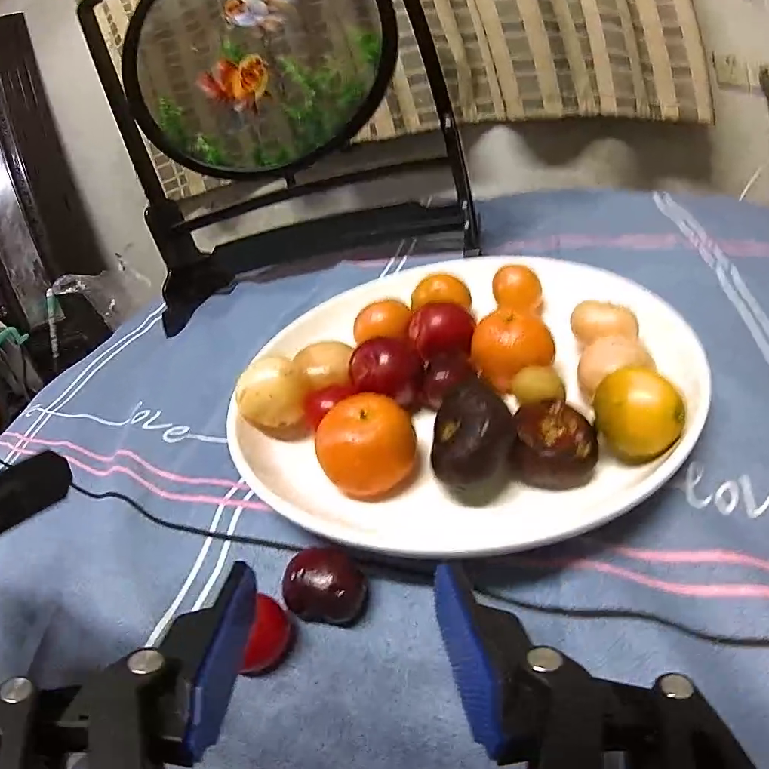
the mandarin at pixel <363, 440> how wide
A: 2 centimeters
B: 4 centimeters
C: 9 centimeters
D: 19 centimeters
B
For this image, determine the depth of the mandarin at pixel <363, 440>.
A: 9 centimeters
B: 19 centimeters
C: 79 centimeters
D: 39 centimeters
B
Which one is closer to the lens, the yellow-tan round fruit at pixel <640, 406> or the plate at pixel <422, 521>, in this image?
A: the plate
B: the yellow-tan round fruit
B
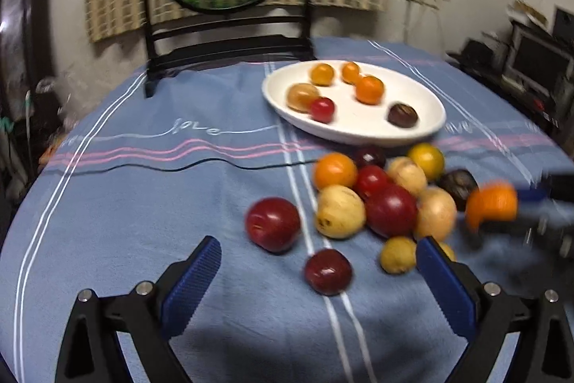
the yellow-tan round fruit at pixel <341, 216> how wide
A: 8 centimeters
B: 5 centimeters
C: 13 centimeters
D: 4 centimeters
D
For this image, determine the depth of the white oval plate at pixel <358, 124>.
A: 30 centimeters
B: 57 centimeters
A
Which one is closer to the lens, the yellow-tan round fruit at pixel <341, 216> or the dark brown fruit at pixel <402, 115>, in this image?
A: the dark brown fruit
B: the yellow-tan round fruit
B
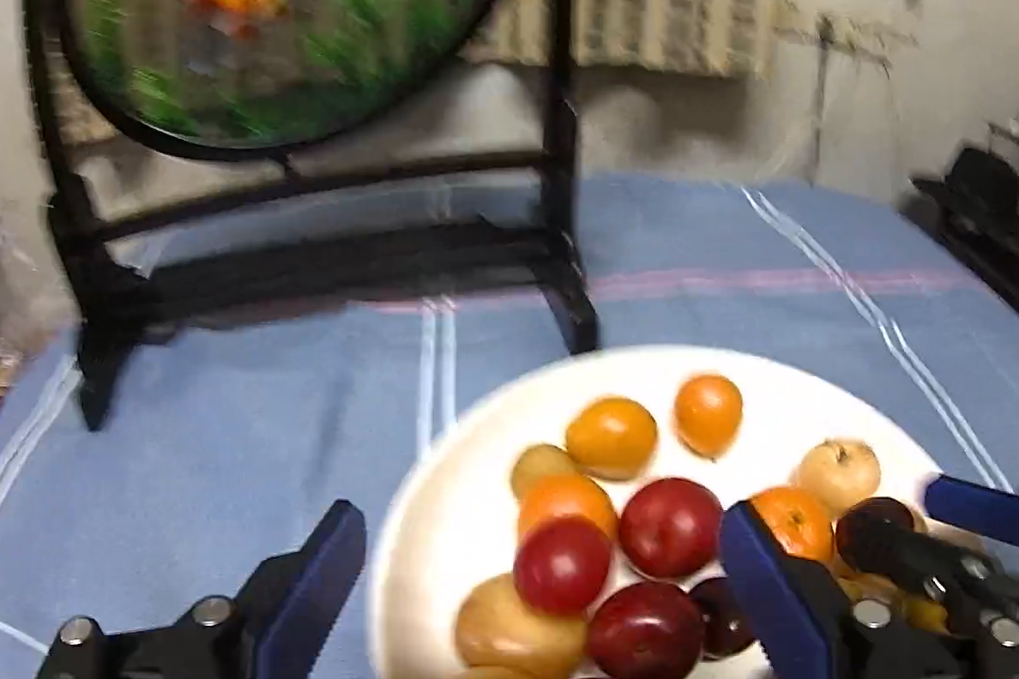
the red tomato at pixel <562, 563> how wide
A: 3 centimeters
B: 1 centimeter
A
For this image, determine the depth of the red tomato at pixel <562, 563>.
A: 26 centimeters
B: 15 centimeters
B
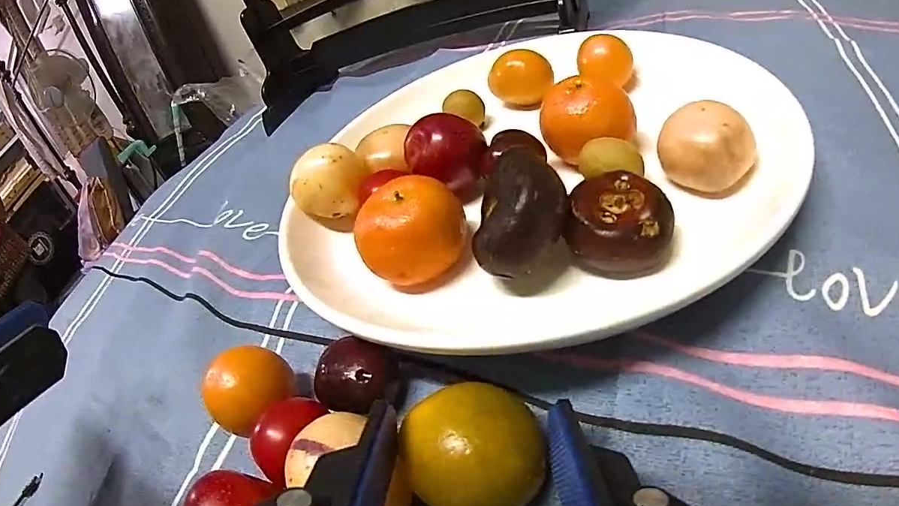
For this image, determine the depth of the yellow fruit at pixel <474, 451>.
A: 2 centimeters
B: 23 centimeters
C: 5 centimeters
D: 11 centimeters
D
